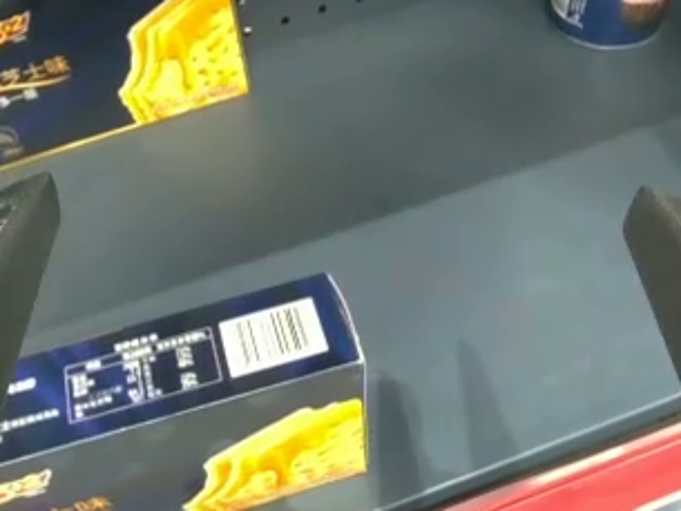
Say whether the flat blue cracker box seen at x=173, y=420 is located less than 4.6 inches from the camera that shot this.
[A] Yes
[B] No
[B]
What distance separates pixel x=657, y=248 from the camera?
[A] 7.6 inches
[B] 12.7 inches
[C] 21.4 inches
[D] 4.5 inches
[D]
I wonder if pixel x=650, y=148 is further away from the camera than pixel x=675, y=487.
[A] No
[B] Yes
[B]
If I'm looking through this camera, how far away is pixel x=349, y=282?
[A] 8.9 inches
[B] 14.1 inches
[B]
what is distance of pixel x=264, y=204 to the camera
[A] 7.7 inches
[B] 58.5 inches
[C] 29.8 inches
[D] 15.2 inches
[D]
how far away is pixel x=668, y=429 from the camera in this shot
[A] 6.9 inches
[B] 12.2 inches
[B]
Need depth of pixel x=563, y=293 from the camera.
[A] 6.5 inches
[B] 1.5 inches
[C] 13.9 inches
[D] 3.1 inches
[C]
